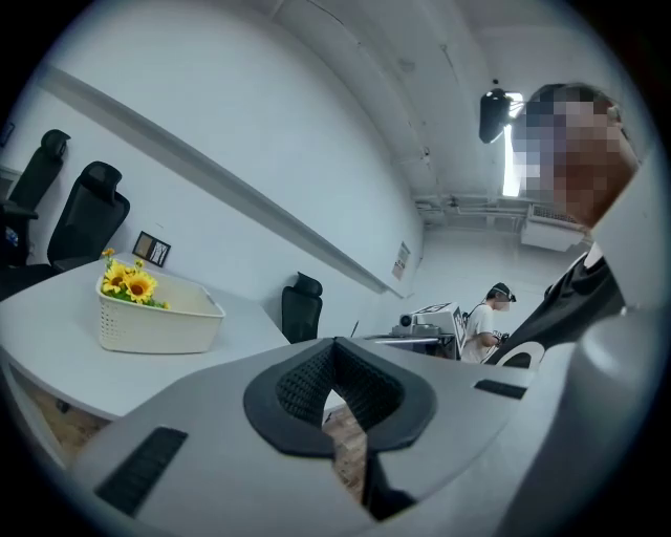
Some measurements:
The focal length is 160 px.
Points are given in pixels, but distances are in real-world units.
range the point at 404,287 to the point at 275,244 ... 2.3 m
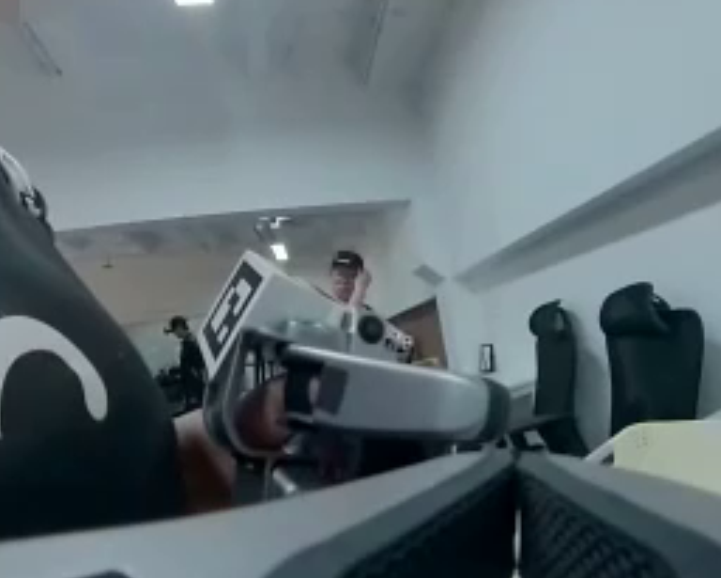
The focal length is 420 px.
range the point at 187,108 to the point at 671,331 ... 3.2 m
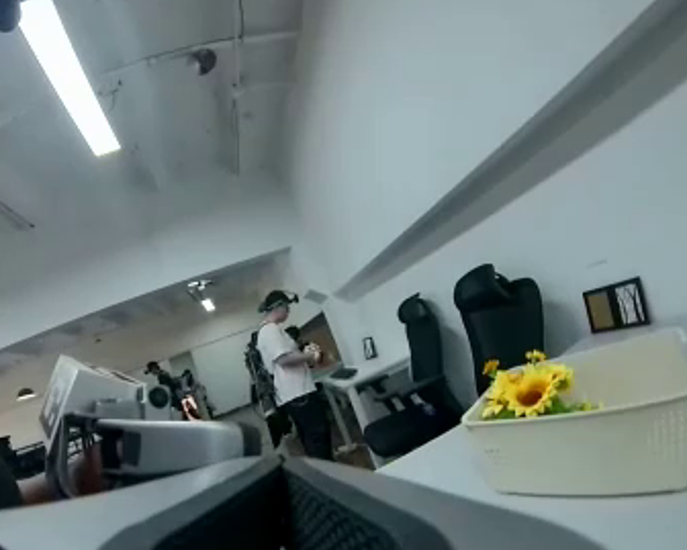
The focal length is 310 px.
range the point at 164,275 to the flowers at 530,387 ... 2.9 m
